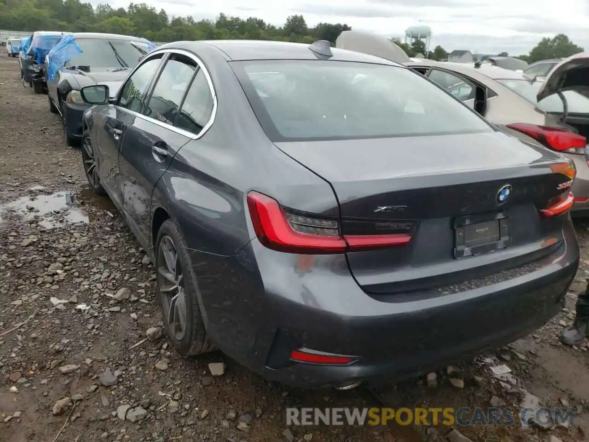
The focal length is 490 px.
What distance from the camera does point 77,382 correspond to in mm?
2496

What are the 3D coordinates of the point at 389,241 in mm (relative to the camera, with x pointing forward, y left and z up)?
(1788, -344, -73)

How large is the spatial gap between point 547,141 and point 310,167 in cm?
301

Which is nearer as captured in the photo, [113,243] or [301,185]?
[301,185]

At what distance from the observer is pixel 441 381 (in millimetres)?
2576

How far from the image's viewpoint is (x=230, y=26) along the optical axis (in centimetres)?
7319

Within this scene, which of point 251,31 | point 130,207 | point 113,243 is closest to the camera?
point 130,207

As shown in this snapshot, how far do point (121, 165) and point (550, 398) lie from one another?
2.97 metres

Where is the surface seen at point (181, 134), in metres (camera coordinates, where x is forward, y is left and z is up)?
(2.56, 0.58, 0.45)

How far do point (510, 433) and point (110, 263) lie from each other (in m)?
2.92

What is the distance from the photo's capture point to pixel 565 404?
8.06 ft

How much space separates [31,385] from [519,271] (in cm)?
238

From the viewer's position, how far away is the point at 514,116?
476 cm

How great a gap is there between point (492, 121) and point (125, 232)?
11.9 ft

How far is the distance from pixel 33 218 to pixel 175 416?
10.1ft

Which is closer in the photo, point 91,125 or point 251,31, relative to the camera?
point 91,125

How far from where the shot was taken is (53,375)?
100 inches

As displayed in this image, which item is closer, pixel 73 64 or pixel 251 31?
pixel 73 64

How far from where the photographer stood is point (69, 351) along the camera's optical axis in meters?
2.74

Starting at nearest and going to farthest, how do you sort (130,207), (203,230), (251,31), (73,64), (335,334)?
(335,334)
(203,230)
(130,207)
(73,64)
(251,31)

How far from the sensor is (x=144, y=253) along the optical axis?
12.9 ft

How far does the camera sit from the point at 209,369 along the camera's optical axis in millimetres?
2613

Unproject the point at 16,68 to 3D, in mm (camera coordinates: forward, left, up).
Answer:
(25422, 14325, 7832)
